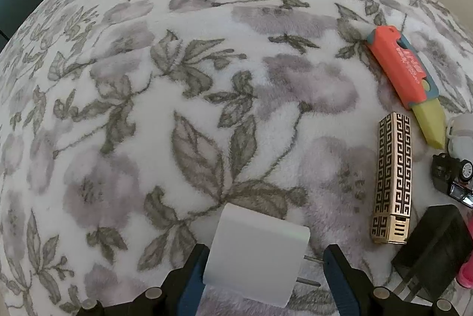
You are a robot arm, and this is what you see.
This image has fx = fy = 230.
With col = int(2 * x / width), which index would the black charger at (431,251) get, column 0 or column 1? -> Column 1
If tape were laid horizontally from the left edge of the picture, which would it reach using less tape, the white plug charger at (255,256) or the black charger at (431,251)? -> The white plug charger
